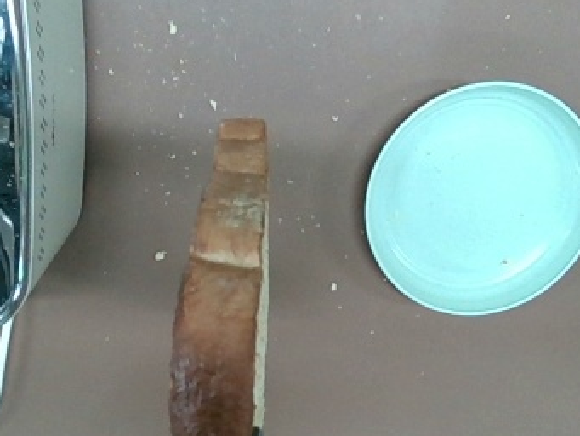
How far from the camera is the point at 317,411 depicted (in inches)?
24.19

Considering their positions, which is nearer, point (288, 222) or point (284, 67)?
point (284, 67)

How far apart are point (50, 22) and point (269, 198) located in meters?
0.23

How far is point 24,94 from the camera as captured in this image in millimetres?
333

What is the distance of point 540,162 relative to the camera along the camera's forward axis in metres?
0.56

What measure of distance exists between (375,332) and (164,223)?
0.21 metres

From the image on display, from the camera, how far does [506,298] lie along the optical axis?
0.59 m

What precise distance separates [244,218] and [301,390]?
47.1 centimetres

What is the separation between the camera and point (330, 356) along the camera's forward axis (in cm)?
59.9

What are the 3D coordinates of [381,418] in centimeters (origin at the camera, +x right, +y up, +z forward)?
(8.6, -18.8, 62.5)

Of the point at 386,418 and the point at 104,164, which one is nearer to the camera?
the point at 104,164

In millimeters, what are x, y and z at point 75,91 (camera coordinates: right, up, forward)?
(-151, 89, 456)

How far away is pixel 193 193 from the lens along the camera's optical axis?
1.766 feet

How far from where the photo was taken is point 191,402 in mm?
134

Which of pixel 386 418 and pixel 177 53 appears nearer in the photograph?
pixel 177 53

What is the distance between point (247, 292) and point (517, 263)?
1.605 feet

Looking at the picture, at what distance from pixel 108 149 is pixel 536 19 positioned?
0.36 metres

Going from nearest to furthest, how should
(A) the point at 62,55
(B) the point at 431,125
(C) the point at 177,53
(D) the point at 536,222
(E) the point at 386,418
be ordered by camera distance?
1. (A) the point at 62,55
2. (C) the point at 177,53
3. (B) the point at 431,125
4. (D) the point at 536,222
5. (E) the point at 386,418

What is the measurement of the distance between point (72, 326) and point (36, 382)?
0.211ft

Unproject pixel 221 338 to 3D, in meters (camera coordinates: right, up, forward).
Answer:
(-0.014, -0.025, 0.137)

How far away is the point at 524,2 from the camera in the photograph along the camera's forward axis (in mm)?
526

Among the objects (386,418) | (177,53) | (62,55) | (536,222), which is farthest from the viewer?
(386,418)

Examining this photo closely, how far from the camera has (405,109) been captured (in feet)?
1.77
